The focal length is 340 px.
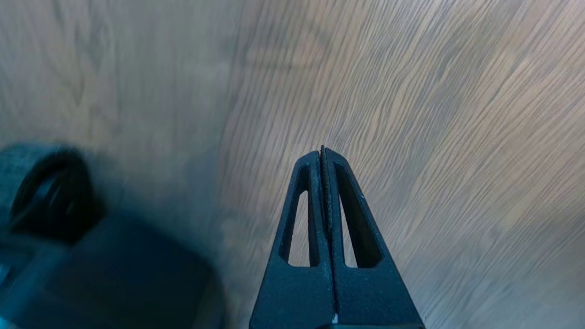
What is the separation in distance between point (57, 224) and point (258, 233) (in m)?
0.266

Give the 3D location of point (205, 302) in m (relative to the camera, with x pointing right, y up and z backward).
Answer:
(-0.122, -0.192, -0.454)

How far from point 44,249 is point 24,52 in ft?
0.790

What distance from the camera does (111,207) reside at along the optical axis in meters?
0.518

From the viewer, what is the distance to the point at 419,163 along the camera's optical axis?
41.5cm

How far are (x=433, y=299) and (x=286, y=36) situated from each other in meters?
0.493

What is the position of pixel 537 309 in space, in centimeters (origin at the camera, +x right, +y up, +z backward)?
(41.2, -24.3, -54.6)

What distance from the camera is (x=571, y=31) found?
0.317 meters

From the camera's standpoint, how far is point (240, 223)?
1.663 ft

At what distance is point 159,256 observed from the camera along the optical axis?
42.9cm

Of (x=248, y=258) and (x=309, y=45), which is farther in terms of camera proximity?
(x=248, y=258)

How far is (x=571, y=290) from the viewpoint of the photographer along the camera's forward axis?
0.513m

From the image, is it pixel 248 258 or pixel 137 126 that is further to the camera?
pixel 248 258

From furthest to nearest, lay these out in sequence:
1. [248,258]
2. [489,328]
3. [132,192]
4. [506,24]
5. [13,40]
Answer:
[489,328] → [248,258] → [132,192] → [13,40] → [506,24]

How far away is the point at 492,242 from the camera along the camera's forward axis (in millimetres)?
475

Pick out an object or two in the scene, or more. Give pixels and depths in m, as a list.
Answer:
- base wheel [27,189]: 0.368 m

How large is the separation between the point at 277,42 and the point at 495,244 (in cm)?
41.5

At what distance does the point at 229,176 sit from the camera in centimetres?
45.8
